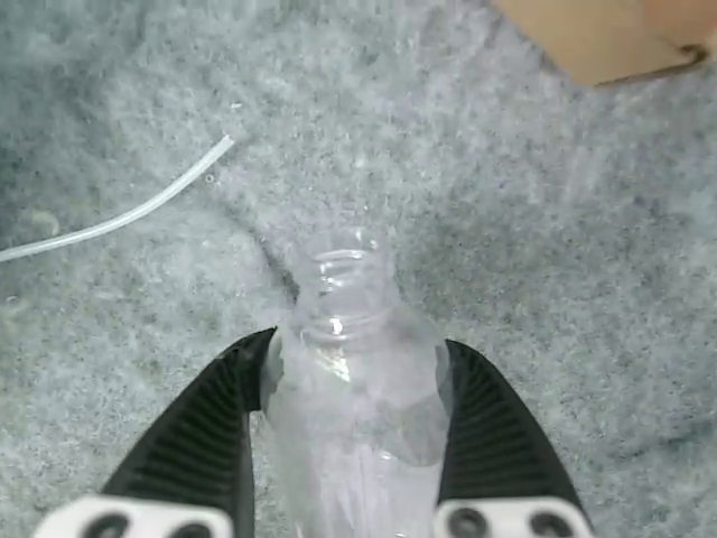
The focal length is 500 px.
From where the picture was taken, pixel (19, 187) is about 16.0 centimetres away.
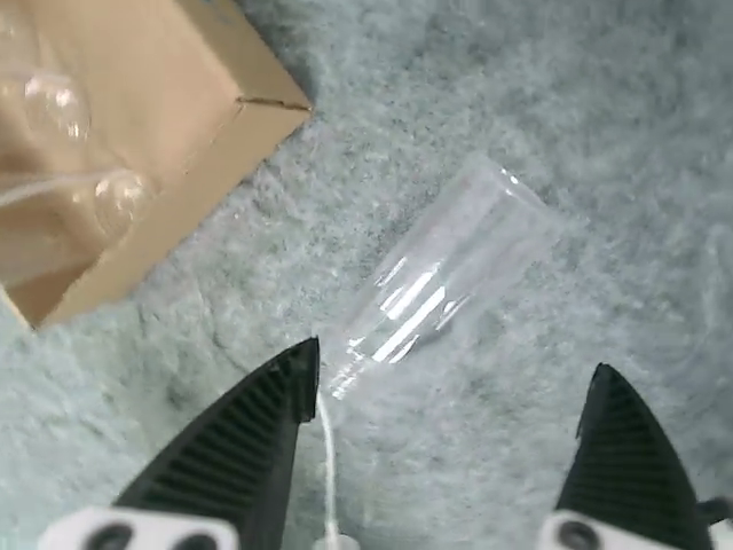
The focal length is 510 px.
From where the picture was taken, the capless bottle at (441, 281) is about 22.0 centimetres away.
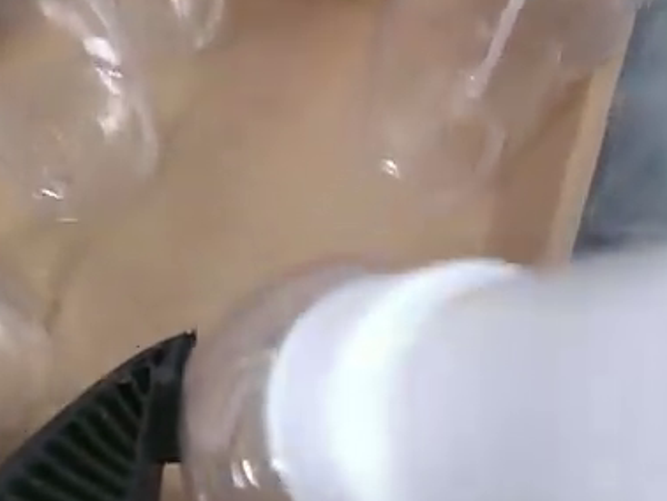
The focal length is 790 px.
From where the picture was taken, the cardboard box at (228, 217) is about 20.8 centimetres away.
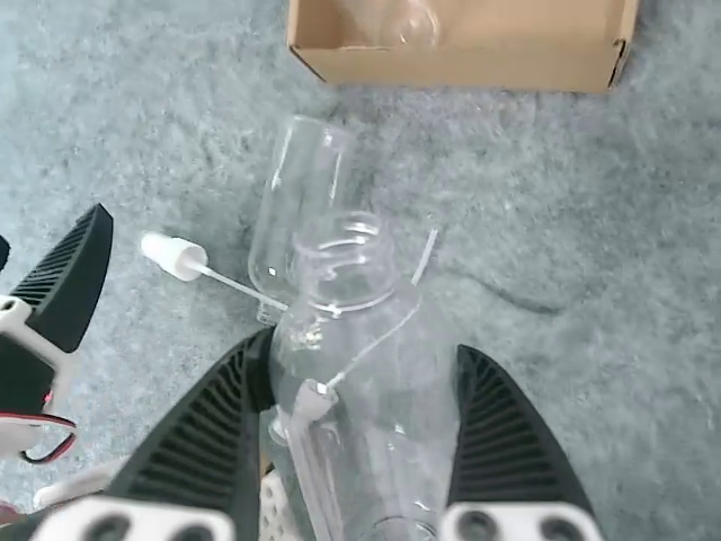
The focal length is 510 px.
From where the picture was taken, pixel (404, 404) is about 12.5 centimetres away.
